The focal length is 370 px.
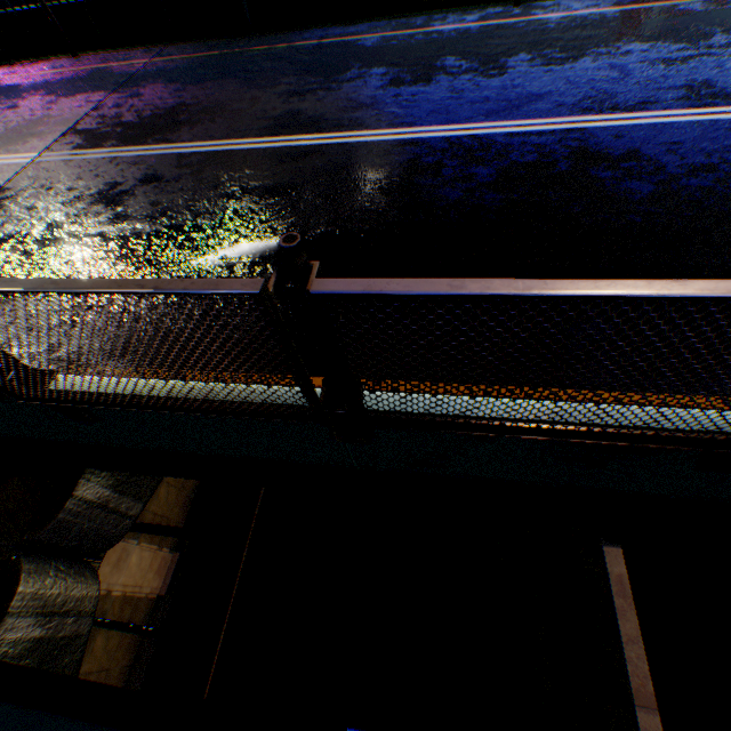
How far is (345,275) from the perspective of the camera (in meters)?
5.19

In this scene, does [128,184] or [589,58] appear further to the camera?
[589,58]

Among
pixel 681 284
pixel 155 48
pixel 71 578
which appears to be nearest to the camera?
pixel 681 284

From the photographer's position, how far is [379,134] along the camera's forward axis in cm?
741

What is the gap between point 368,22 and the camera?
11609mm

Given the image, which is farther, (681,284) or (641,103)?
(641,103)

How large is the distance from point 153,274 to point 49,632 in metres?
5.16

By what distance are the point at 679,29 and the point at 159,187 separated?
1227cm

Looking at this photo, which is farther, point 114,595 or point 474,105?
point 114,595

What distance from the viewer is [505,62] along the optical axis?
28.4 ft

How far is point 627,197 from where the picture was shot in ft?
17.8

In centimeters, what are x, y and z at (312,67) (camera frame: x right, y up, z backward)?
(-145, 810, -995)

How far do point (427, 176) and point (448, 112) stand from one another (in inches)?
94.6

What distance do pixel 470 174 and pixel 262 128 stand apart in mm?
4993

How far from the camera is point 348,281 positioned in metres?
1.34

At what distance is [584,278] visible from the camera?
4641mm

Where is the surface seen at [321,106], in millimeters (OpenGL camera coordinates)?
(-1020, 6000, -8477)

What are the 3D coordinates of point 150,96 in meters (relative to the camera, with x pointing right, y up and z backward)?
(-6.01, 7.51, -10.21)

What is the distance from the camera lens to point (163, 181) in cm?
738

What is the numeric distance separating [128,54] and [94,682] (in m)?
17.8

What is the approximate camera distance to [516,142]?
6.62 m

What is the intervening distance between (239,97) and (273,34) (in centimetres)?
489

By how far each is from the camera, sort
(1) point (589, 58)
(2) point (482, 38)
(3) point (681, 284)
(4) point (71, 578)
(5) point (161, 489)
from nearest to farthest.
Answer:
(3) point (681, 284), (4) point (71, 578), (1) point (589, 58), (2) point (482, 38), (5) point (161, 489)
